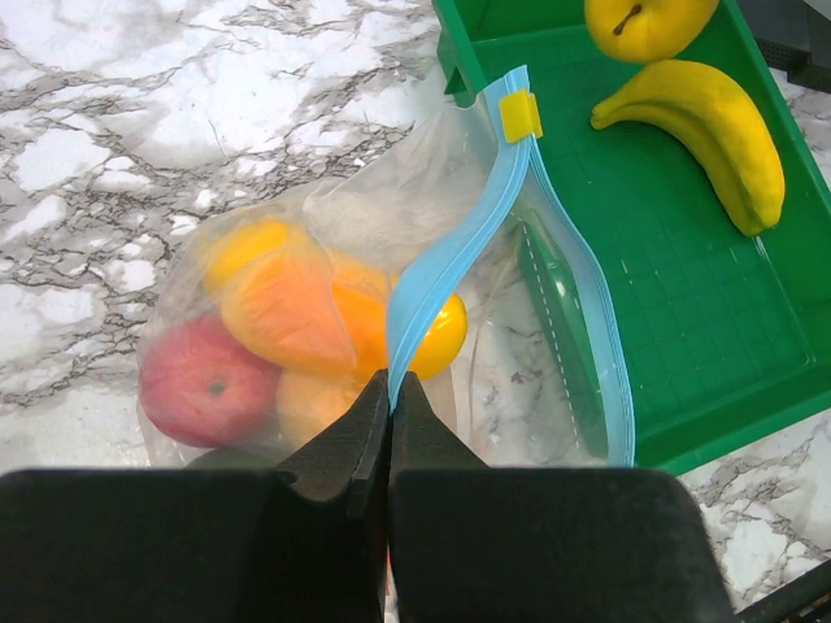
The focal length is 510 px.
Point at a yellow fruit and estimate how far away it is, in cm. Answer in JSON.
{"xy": [632, 31], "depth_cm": 31.6}
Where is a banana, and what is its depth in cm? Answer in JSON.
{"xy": [684, 97], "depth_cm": 38.4}
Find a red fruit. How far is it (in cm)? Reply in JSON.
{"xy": [205, 392], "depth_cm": 25.9}
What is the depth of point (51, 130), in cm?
34.3
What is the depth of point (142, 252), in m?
0.337
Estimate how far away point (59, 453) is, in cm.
30.2
